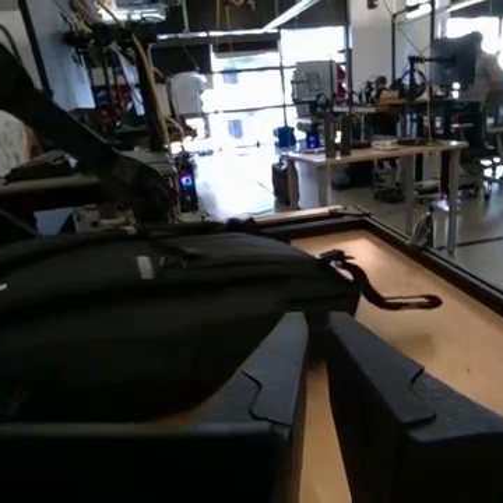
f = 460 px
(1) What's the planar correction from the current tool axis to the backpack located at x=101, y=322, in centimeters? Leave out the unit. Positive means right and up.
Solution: -13.9, -11.1
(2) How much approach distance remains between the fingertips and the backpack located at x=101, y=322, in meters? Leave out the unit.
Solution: 0.204
